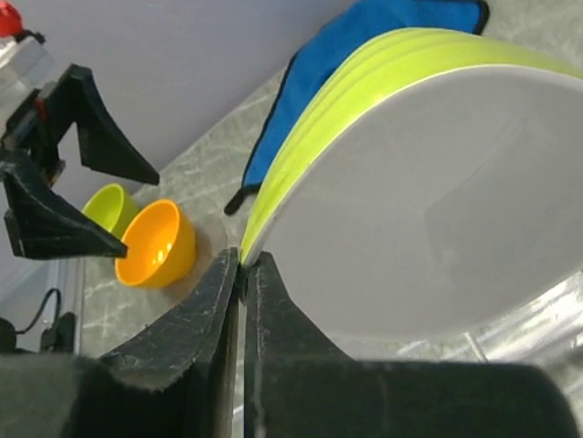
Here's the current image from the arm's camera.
Pixel (270, 323) or pixel (543, 136), farther from camera?
=> pixel (543, 136)
What distance is there between pixel (194, 91) and pixel (170, 166) in metres?
=> 0.118 m
What is the true 3D distance from pixel (270, 323) to pixel (395, 63) in metres?
=> 0.071 m
